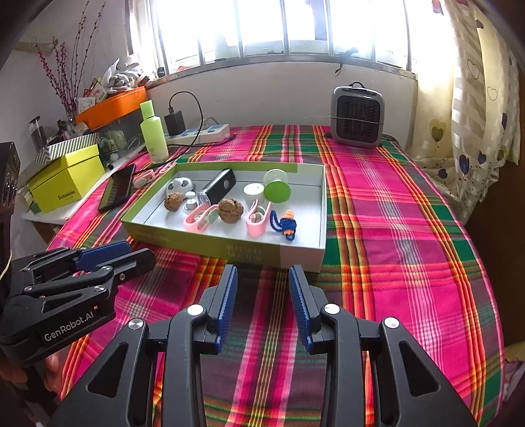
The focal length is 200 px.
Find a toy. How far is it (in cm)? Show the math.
Pixel: (230, 209)
Edge pixels: (220, 201), (239, 219)
Apparent span = sqrt((239 - 220)^2 + (219 - 201)^2) = 26 px
Physical span ≈ 3.0 cm
Depth = focal length * physical span / apparent span = 200 * 3.0 / 26 = 23.1 cm
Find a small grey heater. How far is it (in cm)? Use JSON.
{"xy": [358, 108], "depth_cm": 33.4}
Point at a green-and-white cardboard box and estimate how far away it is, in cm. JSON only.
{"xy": [170, 235], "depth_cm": 19.8}
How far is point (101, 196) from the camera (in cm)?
35.2
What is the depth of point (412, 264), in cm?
16.8
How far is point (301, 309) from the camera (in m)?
0.082
